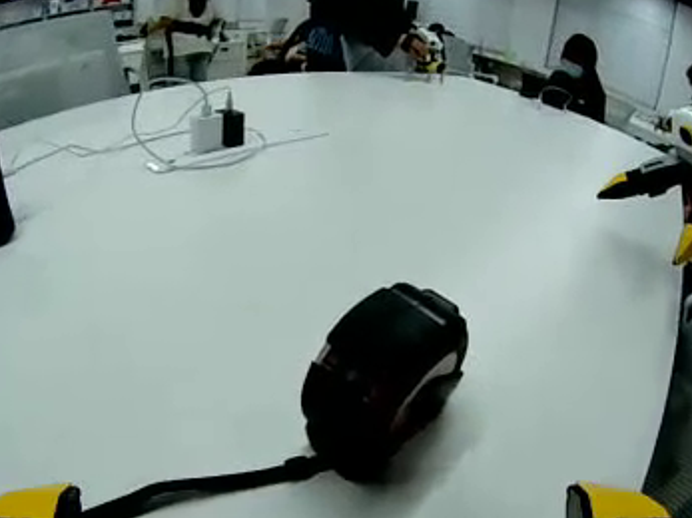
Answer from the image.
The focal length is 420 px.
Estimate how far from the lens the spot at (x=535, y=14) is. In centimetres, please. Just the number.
473.9
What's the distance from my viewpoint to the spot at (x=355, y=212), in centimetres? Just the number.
45.4
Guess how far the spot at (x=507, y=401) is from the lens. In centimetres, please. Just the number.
25.1
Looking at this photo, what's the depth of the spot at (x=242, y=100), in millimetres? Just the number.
896
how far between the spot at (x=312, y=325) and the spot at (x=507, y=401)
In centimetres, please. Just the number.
14.4
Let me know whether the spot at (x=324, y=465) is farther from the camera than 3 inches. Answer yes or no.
yes
